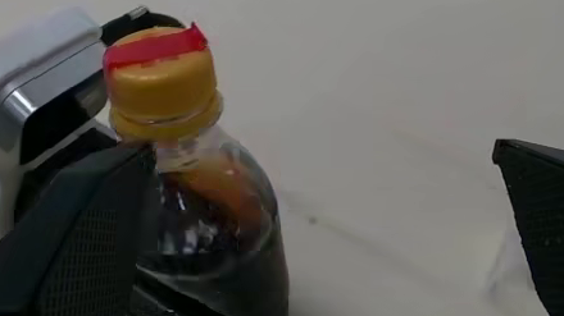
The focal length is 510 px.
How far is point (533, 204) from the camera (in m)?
0.090
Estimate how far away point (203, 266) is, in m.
0.158
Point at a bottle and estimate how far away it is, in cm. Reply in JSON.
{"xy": [210, 293], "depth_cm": 16.9}
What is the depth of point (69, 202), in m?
0.071
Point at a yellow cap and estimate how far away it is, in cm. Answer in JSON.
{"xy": [162, 100], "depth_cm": 12.9}
